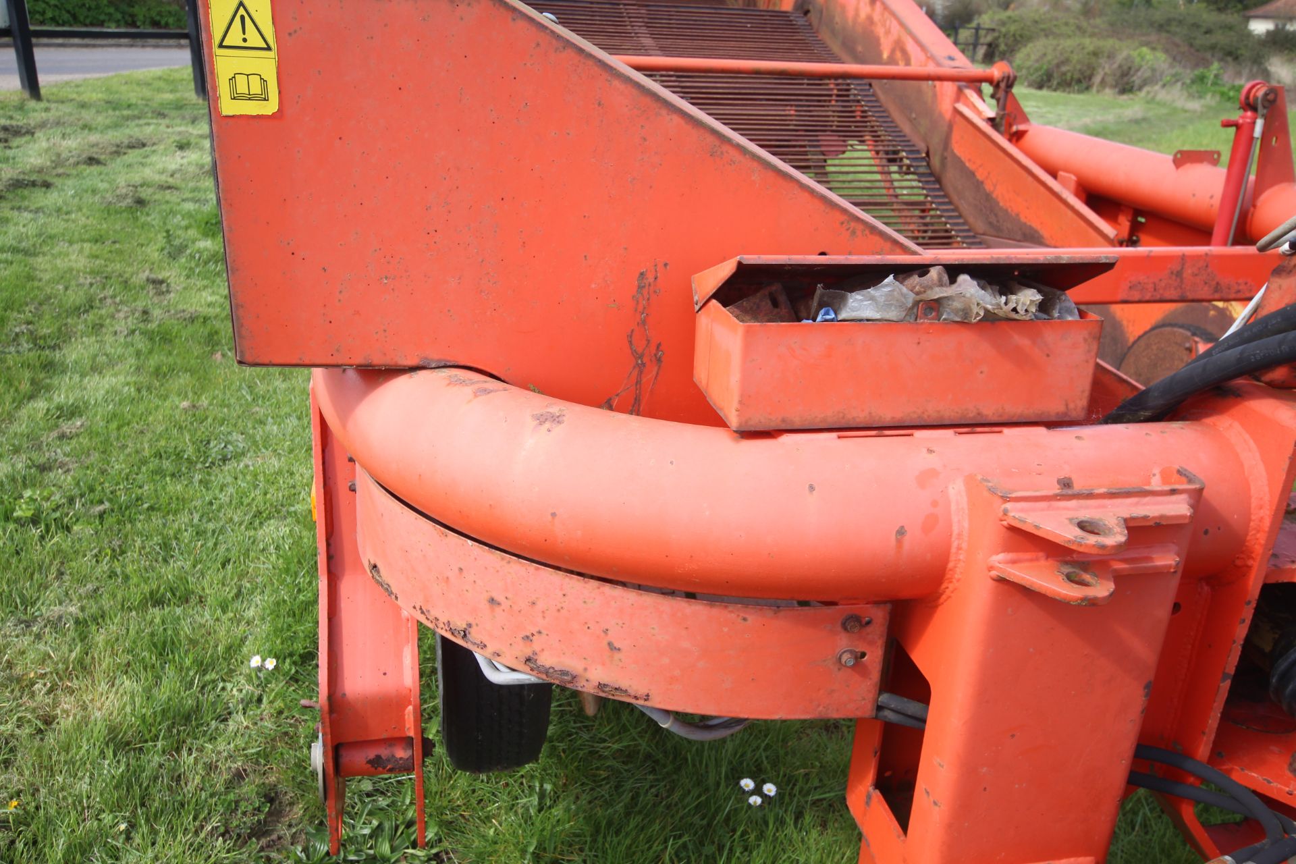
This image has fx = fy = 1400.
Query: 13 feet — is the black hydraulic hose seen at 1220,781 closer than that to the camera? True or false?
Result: True.
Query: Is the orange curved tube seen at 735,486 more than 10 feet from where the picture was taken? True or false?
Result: False.
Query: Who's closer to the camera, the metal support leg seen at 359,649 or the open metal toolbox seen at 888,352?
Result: The open metal toolbox.
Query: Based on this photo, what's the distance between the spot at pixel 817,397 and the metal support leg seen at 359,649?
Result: Approx. 2.8 feet.
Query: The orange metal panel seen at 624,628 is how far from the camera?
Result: Approx. 5.1 feet.
